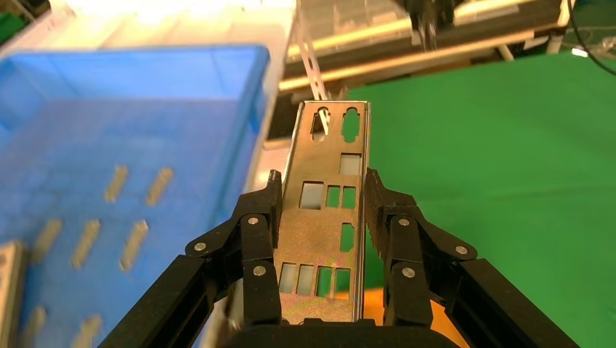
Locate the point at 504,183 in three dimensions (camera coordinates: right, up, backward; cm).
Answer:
(34.3, -1.0, -55.0)

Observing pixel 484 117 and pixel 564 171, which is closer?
pixel 564 171

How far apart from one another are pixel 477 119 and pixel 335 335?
699 millimetres

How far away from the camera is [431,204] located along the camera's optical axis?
0.568m

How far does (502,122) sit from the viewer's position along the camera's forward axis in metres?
0.634

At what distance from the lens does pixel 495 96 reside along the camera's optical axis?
681 millimetres

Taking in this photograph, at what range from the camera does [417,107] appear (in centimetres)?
73.2

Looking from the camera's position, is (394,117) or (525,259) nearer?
(525,259)

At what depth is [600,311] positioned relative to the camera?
15.82 inches

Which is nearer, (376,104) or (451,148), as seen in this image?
(451,148)

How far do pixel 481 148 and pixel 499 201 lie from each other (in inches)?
4.93

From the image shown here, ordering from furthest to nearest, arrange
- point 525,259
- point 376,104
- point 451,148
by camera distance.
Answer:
point 376,104
point 451,148
point 525,259

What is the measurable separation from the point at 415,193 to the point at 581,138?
1.007 ft

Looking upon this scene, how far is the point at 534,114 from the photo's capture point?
24.48 inches

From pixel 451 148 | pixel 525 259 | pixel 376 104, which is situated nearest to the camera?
pixel 525 259

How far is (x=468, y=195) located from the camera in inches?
21.94

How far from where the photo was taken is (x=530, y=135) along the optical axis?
595 millimetres

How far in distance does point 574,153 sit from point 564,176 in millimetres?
57

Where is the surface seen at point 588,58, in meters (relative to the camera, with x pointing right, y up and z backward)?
(0.601, 0.257, -0.673)

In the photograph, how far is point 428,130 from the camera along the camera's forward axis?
678 mm

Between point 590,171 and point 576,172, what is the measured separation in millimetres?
19

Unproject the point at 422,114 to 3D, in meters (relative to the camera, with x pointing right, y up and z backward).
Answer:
(0.257, 0.144, -0.713)

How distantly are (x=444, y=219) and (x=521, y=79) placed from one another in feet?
1.317
